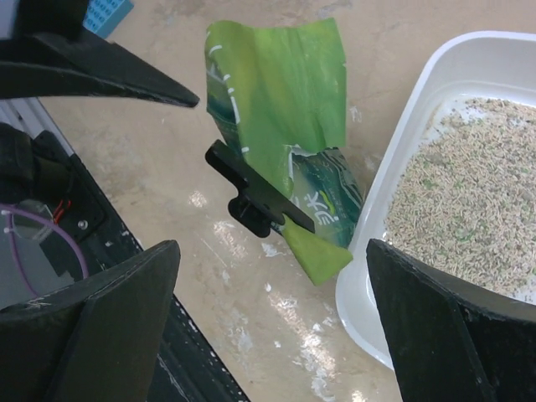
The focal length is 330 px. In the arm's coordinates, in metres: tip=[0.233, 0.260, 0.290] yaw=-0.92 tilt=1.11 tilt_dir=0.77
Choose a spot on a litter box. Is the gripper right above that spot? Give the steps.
Litter box: pixel (488, 63)
Spot straight below the gripper: (299, 257)
Error right in the image ≈ 0.196 m
Error up in the image ≈ 0.221 m
Image right, in the arm's axes = (cos(yaw), sin(yaw)) = (cos(-0.92), sin(-0.92)) = (0.606, -0.796)
Image up, in the arm's axes = (-sin(yaw), cos(yaw)) = (0.796, 0.606)
Move = error right × image right + error up × image up = 0.196 × (0.606, -0.796) + 0.221 × (0.796, 0.606) = (0.295, -0.022) m
New position = tip + move = (0.233, 0.260) + (0.295, -0.022) = (0.528, 0.238) m
Length of the move = √(0.295² + (-0.022)²) = 0.296 m
Lined up (within 0.02 m)? 0.296 ≥ 0.02, so no
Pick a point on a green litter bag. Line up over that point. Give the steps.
Green litter bag: pixel (276, 79)
Spot straight below the gripper: (299, 257)
Error right in the image ≈ -0.017 m
Error up in the image ≈ 0.144 m
Image right, in the arm's axes = (cos(yaw), sin(yaw)) = (cos(-0.92), sin(-0.92)) = (0.606, -0.796)
Image up, in the arm's axes = (-sin(yaw), cos(yaw)) = (0.796, 0.606)
Move = error right × image right + error up × image up = -0.017 × (0.606, -0.796) + 0.144 × (0.796, 0.606) = (0.104, 0.101) m
New position = tip + move = (0.233, 0.260) + (0.104, 0.101) = (0.337, 0.361) m
Length of the move = √(0.104² + 0.101²) = 0.145 m
Already lined up (within 0.02 m)? 0.145 ≥ 0.02, so no
